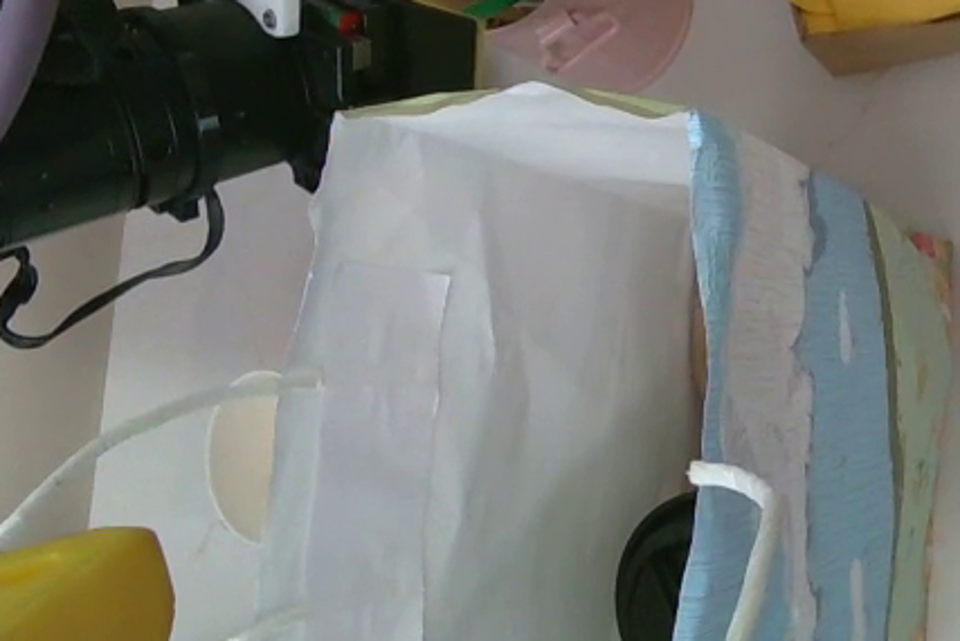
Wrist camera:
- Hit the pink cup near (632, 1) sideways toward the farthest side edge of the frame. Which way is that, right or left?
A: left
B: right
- A
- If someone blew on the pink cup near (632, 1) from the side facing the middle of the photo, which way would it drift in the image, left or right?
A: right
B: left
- A
